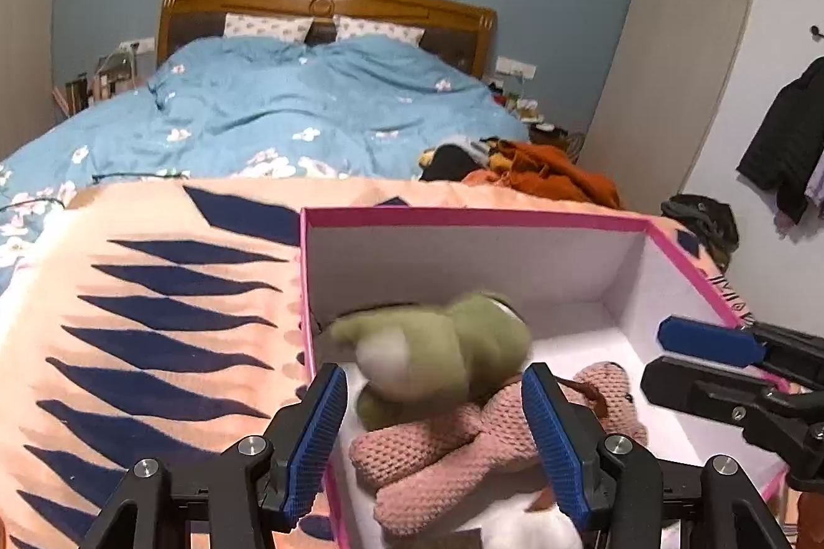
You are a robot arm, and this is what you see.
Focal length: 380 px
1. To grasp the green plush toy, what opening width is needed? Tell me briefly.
Around 58 mm across.
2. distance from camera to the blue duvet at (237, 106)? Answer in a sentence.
It's roughly 925 mm from the lens.
